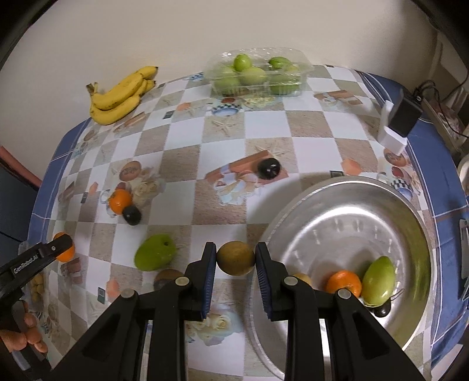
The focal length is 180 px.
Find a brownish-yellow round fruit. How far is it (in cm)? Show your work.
Location: (235, 258)
Opposite edges: (235, 240), (235, 276)
Apparent size = 276 − 240 = 36 px
True size ≈ 2.4 cm
Depth = focal length × true size ÷ apparent size = 180 × 2.4 ÷ 36 = 12.0 cm
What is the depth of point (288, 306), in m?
0.063
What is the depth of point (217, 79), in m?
0.256
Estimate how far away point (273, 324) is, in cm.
14.6
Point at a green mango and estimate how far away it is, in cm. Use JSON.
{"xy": [154, 252], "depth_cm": 17.4}
